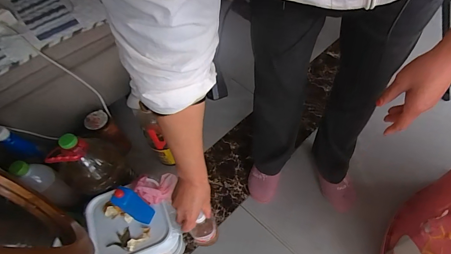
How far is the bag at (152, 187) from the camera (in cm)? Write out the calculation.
Edge pixels: (133, 188), (176, 182)
True size: about 12.0 cm
Size in the image = sqrt((176 - 133)^2 + (188 - 182)^2) = 43 px
Focal length: about 290 px
Distance from the camera = focal length * true size / size in the image = 290 * 12.0 / 43 = 80.9 cm
